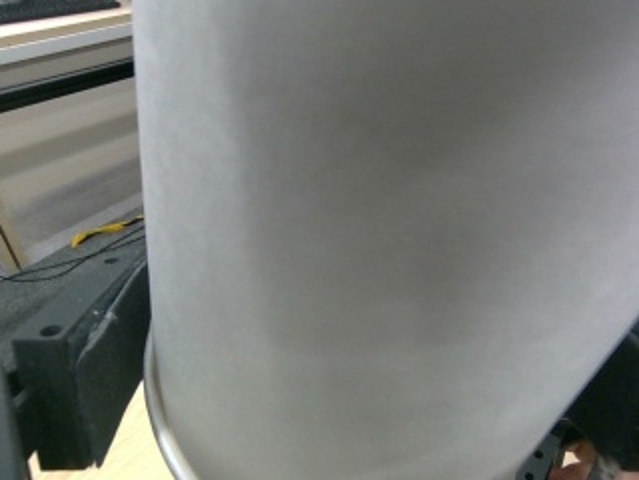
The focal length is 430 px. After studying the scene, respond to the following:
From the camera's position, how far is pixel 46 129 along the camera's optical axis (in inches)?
52.33

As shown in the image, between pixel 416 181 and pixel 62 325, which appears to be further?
pixel 62 325

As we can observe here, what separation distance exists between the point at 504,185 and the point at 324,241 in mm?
18

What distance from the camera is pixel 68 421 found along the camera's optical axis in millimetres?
66

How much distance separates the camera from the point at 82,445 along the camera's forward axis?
0.068 m

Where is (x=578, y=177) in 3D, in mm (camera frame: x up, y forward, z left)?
(6, 43, -24)

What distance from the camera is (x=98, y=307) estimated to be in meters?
0.072

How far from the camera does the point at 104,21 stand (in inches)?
52.35

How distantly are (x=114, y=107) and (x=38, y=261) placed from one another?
0.623m

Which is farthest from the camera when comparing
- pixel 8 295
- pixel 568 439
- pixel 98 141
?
pixel 98 141

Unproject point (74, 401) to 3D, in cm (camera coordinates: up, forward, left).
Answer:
(-2.5, 6.5, 3.8)

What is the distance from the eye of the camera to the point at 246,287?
0.052m

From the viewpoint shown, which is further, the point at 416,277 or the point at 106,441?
the point at 106,441

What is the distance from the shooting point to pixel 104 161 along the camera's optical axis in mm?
1580

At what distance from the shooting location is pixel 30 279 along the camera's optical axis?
4.639 feet

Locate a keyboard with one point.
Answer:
(34, 11)

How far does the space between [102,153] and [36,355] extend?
1.715m

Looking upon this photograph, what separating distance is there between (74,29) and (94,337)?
1509 millimetres
